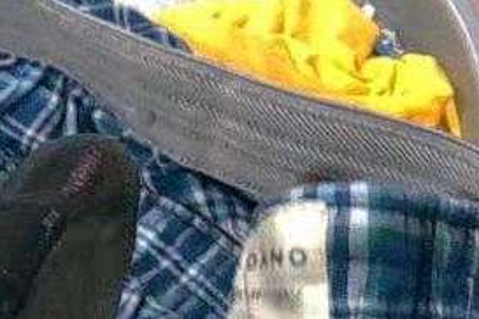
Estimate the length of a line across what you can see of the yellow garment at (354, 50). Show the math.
True span ≈ 12.4 cm
Endpoints: (188, 3), (446, 77)
Apparent span = √((446 − 188)² + (77 − 3)²) = 268 px
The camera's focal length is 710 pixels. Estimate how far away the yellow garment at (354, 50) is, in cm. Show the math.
Depth = focal length × true span / apparent span = 710 × 12.4 / 268 = 32.9 cm
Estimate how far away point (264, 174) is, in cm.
19.8
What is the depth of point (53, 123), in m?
0.226
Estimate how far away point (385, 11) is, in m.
0.380
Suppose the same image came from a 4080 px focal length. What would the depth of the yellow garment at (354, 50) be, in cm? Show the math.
Depth = focal length × true span / apparent span = 4080 × 12.4 / 268 = 188.8 cm
